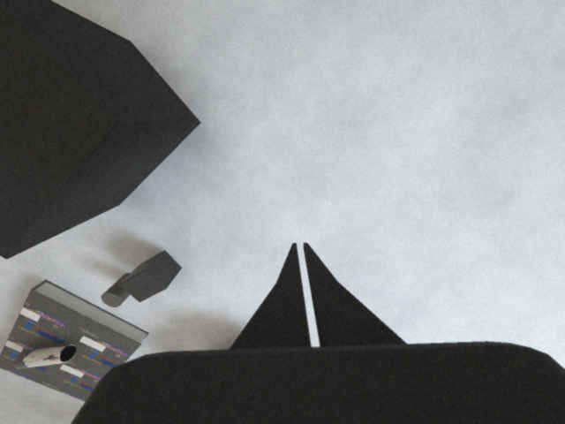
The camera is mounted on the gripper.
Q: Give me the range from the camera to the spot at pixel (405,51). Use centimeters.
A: 13.5 centimetres
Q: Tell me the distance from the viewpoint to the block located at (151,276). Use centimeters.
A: 18.1 centimetres
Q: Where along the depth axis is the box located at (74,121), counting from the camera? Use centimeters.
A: 8.2 centimetres
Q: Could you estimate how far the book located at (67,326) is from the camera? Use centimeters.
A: 23.7 centimetres
